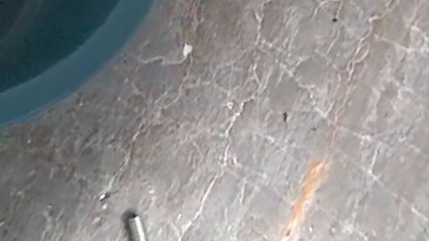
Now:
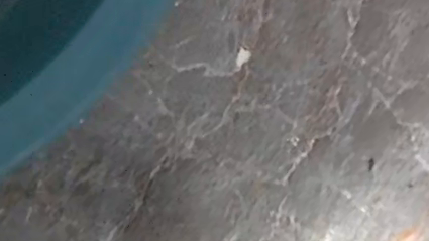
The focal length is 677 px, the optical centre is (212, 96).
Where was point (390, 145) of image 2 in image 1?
[296, 102]
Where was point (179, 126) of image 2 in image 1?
[149, 102]
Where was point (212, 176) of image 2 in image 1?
[176, 135]
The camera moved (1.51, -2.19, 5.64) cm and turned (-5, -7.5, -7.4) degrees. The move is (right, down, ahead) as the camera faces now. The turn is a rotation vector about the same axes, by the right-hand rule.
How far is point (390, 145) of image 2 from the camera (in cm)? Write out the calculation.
Same point in image 1: (296, 102)
Lens distortion: small
Corrected for the turn = (296, 102) rotated by (5, 7.5, 7.4) degrees = (390, 59)
Parallax in y = 59 - 145 = -86 px
Pixels from centre = 59 - 96 = -37 px
Depth = (focal length * move down - pixels from centre * move ahead) / parallax = (677 * (-2.19) - (-37) * 5.64) / (-86) = (-1482.63 - (-208.68)) / (-86) = -1273.95 / (-86) = 14.8 cm
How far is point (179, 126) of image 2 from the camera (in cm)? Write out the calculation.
Same point in image 1: (149, 102)
Lens distortion: small
Corrected for the turn = (149, 102) rotated by (5, 7.5, 7.4) degrees = (241, 41)
Parallax in y = 41 - 126 = -85 px
Pixels from centre = 41 - 96 = -55 px
Depth = (focal length * move down - pixels from centre * move ahead) / parallax = (677 * (-2.19) - (-55) * 5.64) / (-85) = (-1482.63 - (-310.2)) / (-85) = -1172.43 / (-85) = 13.8 cm
